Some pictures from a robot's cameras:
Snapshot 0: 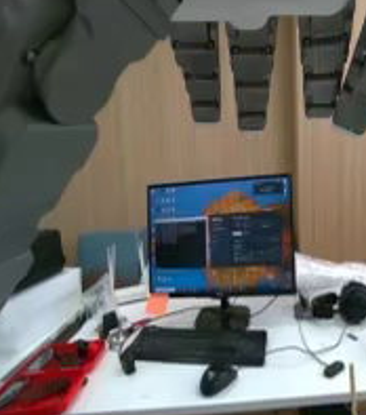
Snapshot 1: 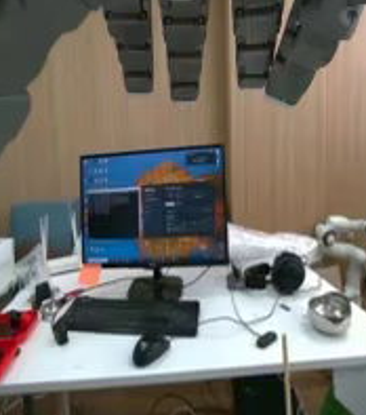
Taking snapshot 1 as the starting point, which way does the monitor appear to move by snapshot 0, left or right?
right
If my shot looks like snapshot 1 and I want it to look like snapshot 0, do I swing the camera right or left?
left
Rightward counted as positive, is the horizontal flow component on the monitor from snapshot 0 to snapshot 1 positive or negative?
negative
